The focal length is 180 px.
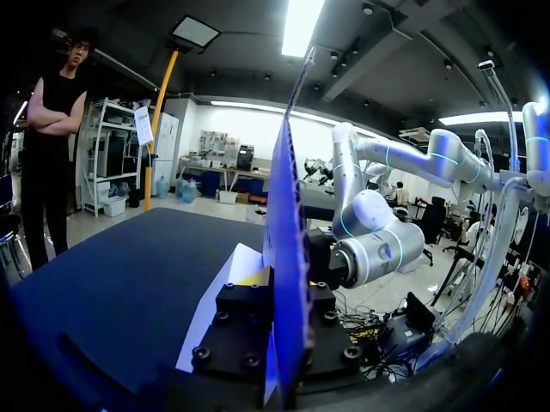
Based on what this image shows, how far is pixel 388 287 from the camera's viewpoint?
1.54 m

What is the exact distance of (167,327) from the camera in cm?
19.1

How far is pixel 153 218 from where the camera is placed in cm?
58.8

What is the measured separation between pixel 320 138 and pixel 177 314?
16.539 ft

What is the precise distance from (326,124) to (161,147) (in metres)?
4.35

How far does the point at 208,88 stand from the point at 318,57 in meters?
3.06

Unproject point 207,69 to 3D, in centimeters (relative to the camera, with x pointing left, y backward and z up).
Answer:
(182.0, -359.7, 349.4)

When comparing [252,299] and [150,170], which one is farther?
[150,170]

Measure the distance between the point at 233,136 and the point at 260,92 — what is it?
4.752ft

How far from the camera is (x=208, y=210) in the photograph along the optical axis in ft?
11.04

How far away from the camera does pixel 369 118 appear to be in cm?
427.9

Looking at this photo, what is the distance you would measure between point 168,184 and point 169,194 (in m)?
0.25

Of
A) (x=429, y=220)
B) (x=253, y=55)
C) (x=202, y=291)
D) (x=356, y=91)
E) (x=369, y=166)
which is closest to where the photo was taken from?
(x=202, y=291)

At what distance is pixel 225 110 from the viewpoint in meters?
4.61

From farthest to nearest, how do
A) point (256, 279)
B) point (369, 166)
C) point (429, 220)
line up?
1. point (429, 220)
2. point (369, 166)
3. point (256, 279)

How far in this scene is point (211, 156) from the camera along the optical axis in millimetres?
4719

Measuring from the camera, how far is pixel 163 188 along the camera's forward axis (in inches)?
141.46

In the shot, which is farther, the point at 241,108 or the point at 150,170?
the point at 241,108

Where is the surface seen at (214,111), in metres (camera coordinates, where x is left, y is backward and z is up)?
(1.801, -4.589, 2.619)

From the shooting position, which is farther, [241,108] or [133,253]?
[241,108]

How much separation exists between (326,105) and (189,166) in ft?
13.02

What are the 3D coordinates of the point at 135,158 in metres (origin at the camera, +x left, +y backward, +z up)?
(2.883, -2.808, 0.877)

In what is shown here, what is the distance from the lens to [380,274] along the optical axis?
281mm
